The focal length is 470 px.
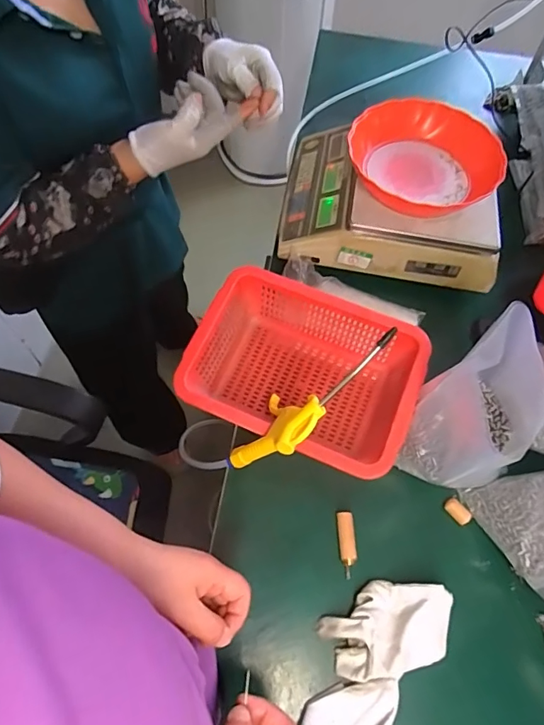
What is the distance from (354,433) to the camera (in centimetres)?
60.3

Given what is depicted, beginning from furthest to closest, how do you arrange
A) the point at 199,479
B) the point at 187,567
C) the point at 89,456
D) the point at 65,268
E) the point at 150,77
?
the point at 199,479 → the point at 89,456 → the point at 65,268 → the point at 150,77 → the point at 187,567

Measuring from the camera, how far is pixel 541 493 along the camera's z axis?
1.642ft

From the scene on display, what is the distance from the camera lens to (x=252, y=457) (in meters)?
0.524

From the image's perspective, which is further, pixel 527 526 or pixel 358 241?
pixel 358 241

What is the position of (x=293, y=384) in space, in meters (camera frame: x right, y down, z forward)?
(0.029, 0.030, 0.629)

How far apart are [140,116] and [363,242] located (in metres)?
0.325

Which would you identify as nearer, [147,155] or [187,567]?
[187,567]

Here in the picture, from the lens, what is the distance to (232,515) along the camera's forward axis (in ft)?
1.888

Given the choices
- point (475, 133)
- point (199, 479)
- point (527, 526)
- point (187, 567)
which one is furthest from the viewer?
point (199, 479)

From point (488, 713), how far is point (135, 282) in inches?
29.98

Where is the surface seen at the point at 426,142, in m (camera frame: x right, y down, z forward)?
(0.229, -0.327, 0.694)

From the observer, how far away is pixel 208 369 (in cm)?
59.1

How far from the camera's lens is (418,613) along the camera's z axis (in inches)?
18.82

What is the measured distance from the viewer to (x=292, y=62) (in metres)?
1.485

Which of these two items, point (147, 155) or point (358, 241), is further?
point (358, 241)

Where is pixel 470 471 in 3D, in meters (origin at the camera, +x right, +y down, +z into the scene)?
(0.204, 0.112, 0.482)

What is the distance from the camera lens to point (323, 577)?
0.527 metres

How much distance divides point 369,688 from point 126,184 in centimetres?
58.9

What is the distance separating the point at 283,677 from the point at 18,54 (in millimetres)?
665

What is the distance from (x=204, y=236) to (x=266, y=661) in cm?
177.1

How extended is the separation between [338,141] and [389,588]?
0.656 meters

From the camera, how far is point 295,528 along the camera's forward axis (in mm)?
562
